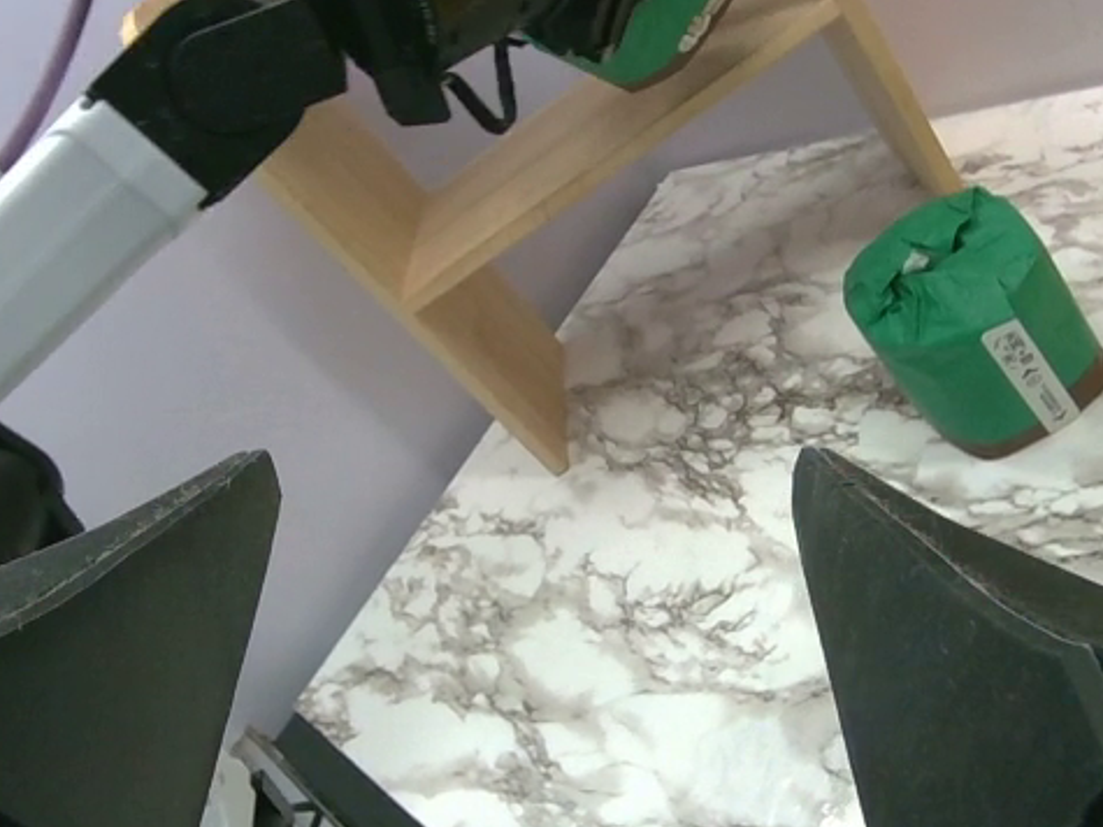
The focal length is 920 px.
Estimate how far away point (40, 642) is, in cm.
8.3
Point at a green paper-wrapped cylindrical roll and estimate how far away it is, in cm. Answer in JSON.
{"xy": [960, 298], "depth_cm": 46.7}
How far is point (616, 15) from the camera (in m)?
0.41
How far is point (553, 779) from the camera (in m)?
0.57
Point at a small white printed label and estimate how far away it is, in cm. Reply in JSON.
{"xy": [1020, 361], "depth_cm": 47.1}
